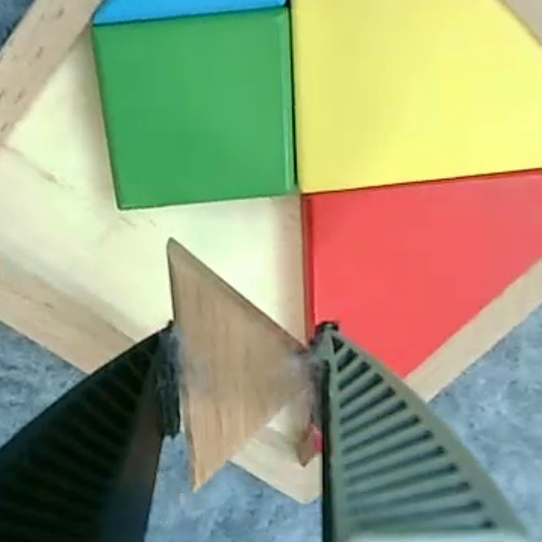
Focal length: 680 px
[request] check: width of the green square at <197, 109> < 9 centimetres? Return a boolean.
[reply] True
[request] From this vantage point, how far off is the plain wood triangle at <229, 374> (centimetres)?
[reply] Roughly 12.0 centimetres.
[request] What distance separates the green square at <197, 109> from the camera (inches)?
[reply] I'd say 5.0 inches.
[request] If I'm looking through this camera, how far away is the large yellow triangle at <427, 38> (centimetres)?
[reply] Close to 12.5 centimetres.
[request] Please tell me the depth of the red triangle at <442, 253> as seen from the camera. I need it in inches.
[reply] I'd estimate 5.7 inches.
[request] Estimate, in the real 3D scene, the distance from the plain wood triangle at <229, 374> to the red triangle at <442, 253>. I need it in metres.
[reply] It's about 0.056 metres.
